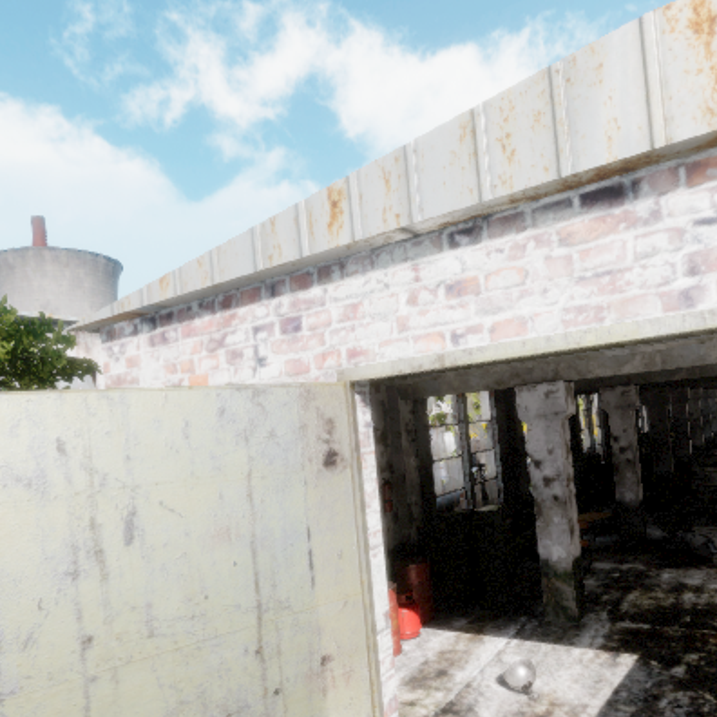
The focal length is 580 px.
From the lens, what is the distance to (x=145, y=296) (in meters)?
6.10

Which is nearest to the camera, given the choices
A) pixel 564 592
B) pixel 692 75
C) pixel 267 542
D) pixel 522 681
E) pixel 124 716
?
pixel 692 75

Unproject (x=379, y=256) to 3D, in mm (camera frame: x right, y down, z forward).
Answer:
(180, -792, 4727)

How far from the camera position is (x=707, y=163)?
3385 millimetres

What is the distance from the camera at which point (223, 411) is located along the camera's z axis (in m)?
4.17

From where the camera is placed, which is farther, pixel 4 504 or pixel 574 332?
pixel 574 332

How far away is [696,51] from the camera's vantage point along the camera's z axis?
3244 mm

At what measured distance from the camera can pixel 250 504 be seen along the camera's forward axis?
13.7 ft

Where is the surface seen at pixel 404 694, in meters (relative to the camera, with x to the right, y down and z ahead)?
(0.60, 4.35, 7.05)

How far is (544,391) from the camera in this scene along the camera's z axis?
9.31 metres

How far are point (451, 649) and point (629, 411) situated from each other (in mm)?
8371

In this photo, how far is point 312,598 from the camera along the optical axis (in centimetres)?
431

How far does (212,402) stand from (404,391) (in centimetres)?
712

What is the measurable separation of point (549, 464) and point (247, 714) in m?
6.62

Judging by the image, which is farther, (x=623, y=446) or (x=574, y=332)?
(x=623, y=446)

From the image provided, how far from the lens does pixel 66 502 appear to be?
11.6ft

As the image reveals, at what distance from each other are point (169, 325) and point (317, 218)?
7.66 ft

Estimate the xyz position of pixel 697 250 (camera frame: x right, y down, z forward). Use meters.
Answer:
(2.01, -0.63, 3.38)

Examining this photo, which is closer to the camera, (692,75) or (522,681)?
(692,75)

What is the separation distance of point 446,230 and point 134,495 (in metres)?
2.84

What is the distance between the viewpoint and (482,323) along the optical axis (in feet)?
13.7

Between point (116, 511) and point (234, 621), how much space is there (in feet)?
3.70

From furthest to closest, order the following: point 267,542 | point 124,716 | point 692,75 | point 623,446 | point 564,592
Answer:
point 623,446 > point 564,592 > point 267,542 > point 124,716 > point 692,75
